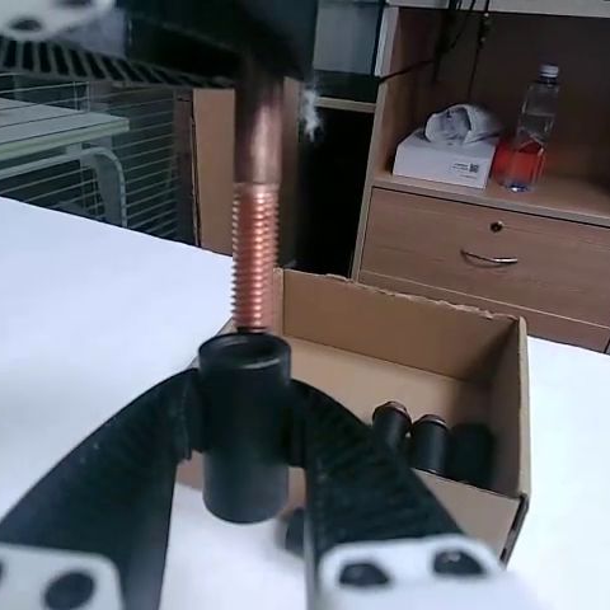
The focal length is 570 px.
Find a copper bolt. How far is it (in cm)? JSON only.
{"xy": [259, 92], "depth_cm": 12.4}
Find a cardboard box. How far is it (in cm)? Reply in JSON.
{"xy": [423, 159], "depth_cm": 112.3}
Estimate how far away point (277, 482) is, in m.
0.133
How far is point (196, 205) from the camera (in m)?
1.153
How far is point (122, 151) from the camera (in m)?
1.166
